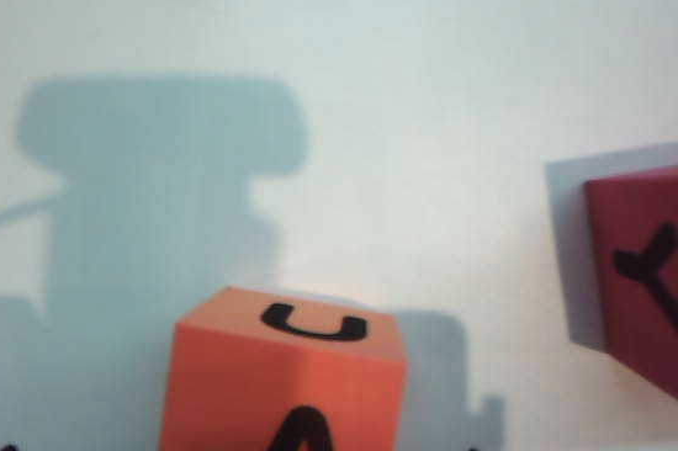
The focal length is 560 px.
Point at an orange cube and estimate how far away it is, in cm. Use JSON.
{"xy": [281, 410], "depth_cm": 12.2}
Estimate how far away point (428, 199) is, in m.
0.165
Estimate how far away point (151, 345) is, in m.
0.178
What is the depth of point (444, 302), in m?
0.166
